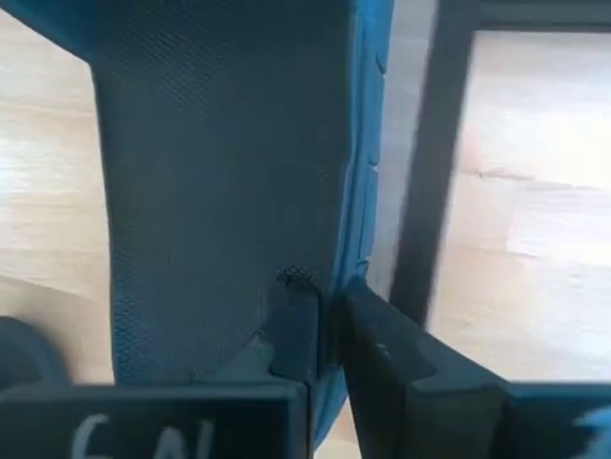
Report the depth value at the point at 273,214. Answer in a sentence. In this image, the depth of the point at 273,214 is roughly 12.4cm.
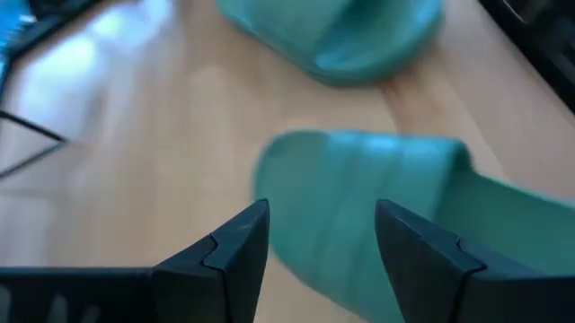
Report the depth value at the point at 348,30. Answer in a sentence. In this image, the depth of the point at 348,30 is roughly 22.7cm.
